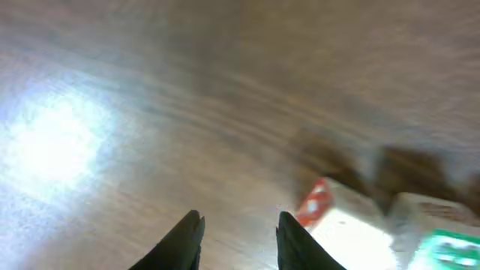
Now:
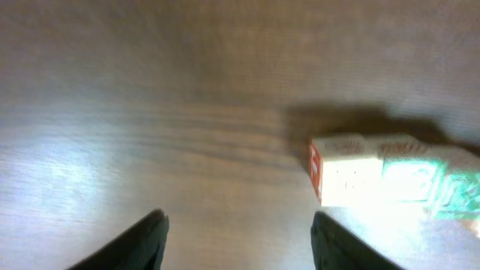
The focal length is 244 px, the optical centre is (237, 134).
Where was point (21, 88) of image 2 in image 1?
[143, 34]
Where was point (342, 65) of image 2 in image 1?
out of view
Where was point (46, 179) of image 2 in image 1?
[115, 144]
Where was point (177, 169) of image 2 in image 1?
[274, 187]
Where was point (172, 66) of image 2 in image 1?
[332, 69]
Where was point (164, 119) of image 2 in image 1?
[290, 125]
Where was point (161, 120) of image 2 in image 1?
[286, 125]
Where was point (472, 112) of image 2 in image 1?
out of view
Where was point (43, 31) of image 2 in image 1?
out of view
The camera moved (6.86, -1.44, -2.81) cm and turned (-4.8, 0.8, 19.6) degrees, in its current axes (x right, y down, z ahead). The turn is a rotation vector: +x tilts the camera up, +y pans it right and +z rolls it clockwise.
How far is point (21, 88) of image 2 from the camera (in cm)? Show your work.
Match in image 1: (143, 34)
Lens distortion: small
Corrected for the turn = (143, 34) rotated by (4.8, -0.8, -19.6) degrees = (103, 49)
Shift in x = 103 - 21 = 82 px
Pixels from centre = 103 - 237 = -134 px
Depth = (focal length * move right - pixels from centre * move ahead) / shift = (244 * 6.86 - (-134) * (-2.81)) / 82 = (1673.84 - 376.54) / 82 = 1297.3 / 82 = 15.8 cm
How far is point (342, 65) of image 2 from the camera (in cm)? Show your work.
Match in image 1: out of view, so can't triangulate
Estimated depth: about 13.8 cm
